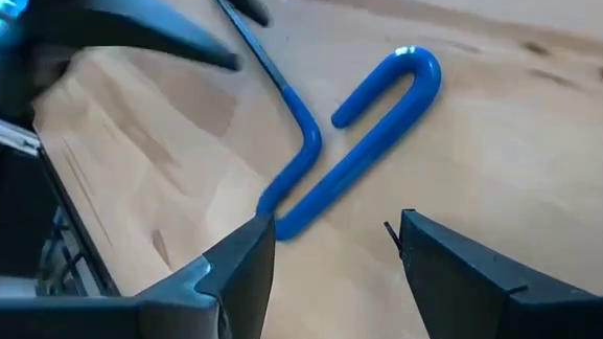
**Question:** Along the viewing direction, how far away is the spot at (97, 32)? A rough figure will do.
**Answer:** about 15 centimeters

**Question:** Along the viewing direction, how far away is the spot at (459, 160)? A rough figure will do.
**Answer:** about 12 centimeters

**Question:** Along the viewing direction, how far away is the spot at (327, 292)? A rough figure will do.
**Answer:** about 14 centimeters

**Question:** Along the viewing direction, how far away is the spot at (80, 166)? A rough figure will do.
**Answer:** about 33 centimeters

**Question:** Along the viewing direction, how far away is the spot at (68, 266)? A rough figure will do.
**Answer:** about 28 centimeters

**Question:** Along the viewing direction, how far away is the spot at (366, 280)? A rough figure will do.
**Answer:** about 13 centimeters

